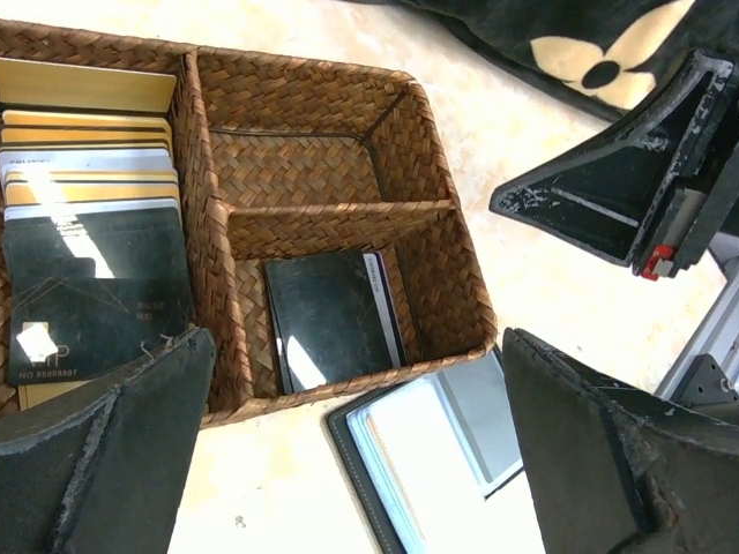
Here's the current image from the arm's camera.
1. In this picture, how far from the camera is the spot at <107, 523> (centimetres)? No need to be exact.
9 cm
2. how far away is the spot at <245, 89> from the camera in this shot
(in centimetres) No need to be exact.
30 cm
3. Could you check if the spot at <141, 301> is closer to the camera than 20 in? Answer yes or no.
Yes
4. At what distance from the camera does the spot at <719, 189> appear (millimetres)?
214 mm
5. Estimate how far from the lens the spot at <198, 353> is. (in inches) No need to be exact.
5 in
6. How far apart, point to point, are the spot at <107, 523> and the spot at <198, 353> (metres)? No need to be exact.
0.05 m
